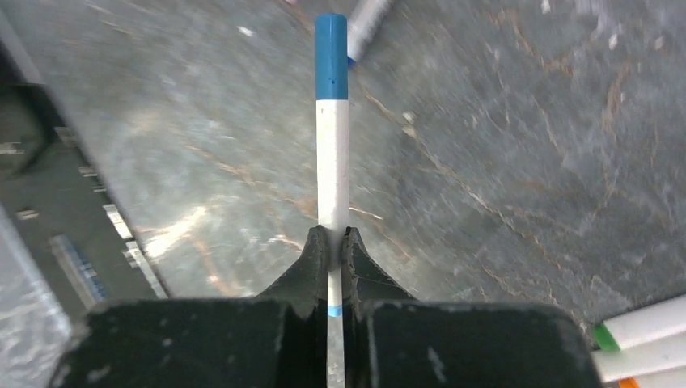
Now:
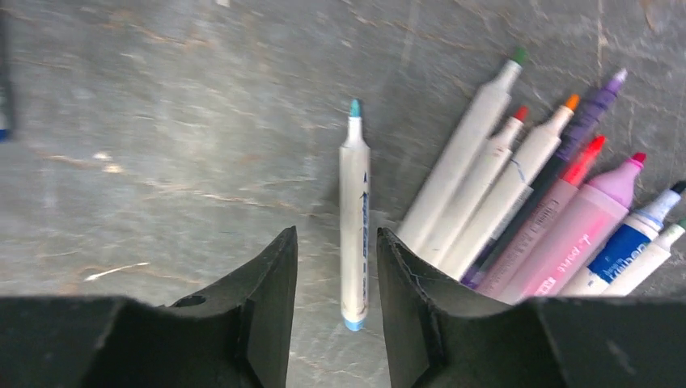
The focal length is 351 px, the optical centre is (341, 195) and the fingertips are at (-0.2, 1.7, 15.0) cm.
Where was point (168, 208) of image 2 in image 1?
[432, 186]
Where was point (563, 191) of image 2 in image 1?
out of view
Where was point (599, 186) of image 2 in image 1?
out of view
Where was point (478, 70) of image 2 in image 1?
out of view
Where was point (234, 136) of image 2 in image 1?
[534, 160]
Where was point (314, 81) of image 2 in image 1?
[649, 152]
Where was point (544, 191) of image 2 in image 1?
out of view
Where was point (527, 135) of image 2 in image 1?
out of view
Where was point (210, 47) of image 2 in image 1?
[569, 76]
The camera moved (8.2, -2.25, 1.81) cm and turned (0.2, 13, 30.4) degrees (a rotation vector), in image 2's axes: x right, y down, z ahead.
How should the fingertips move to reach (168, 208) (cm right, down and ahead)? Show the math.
Same point in image 1: (432, 186)
Lens distortion: small
With the camera's turn undone = (432, 186) rotated by (-0.2, -13, -30.4) degrees = (338, 164)
Disparity in x = 338 - 168 = 170 px
Pixels from centre = 338 - 341 = -3 px
Depth = (focal length * move right - pixels from centre * move ahead) / disparity = (351 * 8.2 - (-3) * 1.81) / 170 = (2878.2 - (-5.43)) / 170 = 2883.63 / 170 = 17.0 cm
Right of the camera = (x - centre x) * depth / focal length = (168 - 341) * 17.0 / 351 = -8.4 cm
Down from the camera = (y - centre y) * depth / focal length = (208 - 195) * 17.0 / 351 = 0.6 cm
Offset = (right, down, depth) - fingertips = (-8.4, 0.6, 17.0) - (-0.2, 1.7, 15.0) = (-8.2, -1.1, 2.0) cm
Between the fingers? no
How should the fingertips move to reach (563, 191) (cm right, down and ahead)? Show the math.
Same point in image 1: out of view, so can't triangulate
Depth by eye: about 16.0 cm
Right of the camera = (x - centre x) * depth / focal length = (563 - 341) * 16.0 / 351 = 10.1 cm
Down from the camera = (y - centre y) * depth / focal length = (191 - 195) * 16.0 / 351 = -0.2 cm
Offset = (right, down, depth) - fingertips = (10.1, -0.2, 16.0) - (-0.2, 1.7, 15.0) = (10.3, -1.9, 1.0) cm
Between the fingers? no
